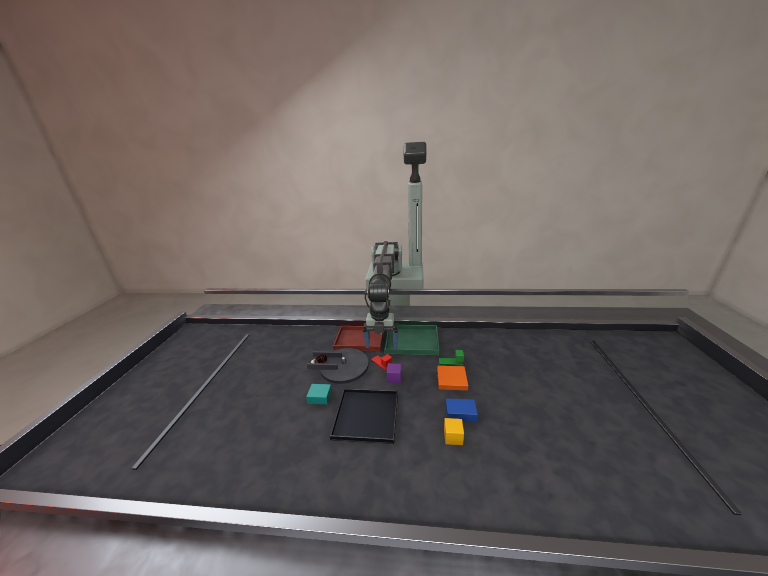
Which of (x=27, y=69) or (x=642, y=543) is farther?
(x=27, y=69)

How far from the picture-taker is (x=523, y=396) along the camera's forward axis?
3.331 ft

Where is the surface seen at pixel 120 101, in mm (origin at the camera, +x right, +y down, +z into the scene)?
(-2476, -1753, 2855)

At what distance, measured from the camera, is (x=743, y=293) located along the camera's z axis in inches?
109.55

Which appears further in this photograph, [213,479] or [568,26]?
[568,26]

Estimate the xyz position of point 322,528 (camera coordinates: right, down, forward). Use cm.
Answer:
(-13.5, 52.9, 66.9)

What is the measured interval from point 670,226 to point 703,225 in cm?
27.9

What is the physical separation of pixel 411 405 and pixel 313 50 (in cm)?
289.6

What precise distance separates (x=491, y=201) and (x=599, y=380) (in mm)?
2211

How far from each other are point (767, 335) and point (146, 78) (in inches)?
227.83

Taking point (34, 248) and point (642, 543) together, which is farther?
point (34, 248)

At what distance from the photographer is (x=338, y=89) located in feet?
8.652

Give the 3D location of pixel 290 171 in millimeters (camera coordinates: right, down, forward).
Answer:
(-919, -1145, 2988)

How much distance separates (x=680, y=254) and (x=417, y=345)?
3286mm

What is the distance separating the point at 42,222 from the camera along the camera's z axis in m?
3.042

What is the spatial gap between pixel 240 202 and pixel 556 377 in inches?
126.63

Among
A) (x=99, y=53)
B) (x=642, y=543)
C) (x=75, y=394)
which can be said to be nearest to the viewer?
(x=642, y=543)

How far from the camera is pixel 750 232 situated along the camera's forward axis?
8.940ft

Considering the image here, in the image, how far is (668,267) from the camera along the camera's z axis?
9.976 feet

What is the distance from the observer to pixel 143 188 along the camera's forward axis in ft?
10.553

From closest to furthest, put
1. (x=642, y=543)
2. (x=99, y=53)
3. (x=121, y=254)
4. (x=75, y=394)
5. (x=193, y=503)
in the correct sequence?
(x=642, y=543) < (x=193, y=503) < (x=75, y=394) < (x=99, y=53) < (x=121, y=254)

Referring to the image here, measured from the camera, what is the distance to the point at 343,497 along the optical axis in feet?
2.485

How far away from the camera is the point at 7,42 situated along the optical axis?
272.8 cm
